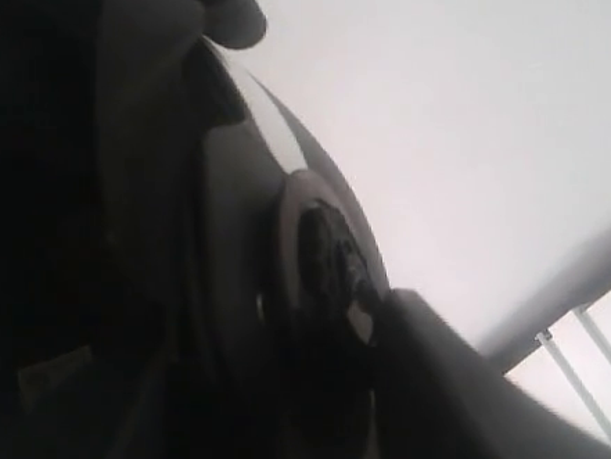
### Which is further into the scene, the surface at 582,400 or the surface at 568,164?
The surface at 582,400.

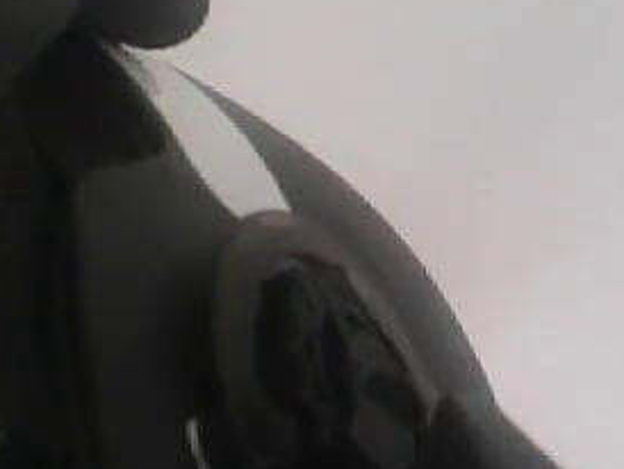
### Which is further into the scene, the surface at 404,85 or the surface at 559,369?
The surface at 559,369.

